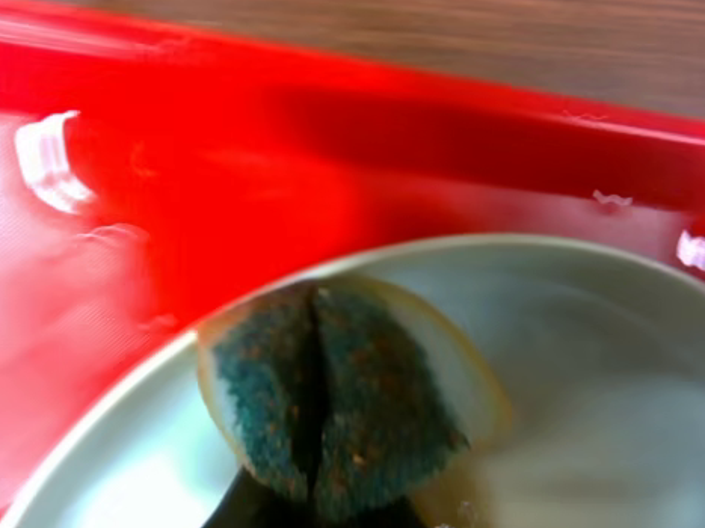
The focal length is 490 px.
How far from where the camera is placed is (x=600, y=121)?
0.314 ft

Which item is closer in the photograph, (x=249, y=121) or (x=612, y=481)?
(x=249, y=121)

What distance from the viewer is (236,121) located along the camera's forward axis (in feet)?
0.286

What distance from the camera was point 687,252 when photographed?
113mm

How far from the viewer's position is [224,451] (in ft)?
0.304

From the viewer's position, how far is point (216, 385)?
83 mm

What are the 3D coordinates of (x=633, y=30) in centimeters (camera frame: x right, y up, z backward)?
(5.9, 4.9, -10.6)

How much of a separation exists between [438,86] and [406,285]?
38mm

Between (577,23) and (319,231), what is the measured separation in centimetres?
6.8

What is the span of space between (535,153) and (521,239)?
17 mm

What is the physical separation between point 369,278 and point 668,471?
8.5cm

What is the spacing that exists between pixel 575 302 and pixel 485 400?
0.028 m

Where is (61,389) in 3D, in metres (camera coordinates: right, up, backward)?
(-0.056, -0.024, -0.089)

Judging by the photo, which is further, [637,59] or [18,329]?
[637,59]

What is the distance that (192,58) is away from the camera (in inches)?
3.14

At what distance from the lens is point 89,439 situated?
9.0 centimetres

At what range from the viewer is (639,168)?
10.3 cm

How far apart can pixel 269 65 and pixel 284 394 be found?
0.182 feet

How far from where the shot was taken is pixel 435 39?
0.097 m

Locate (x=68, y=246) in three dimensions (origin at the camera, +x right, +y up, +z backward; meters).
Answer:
(-0.052, 0.003, -0.086)
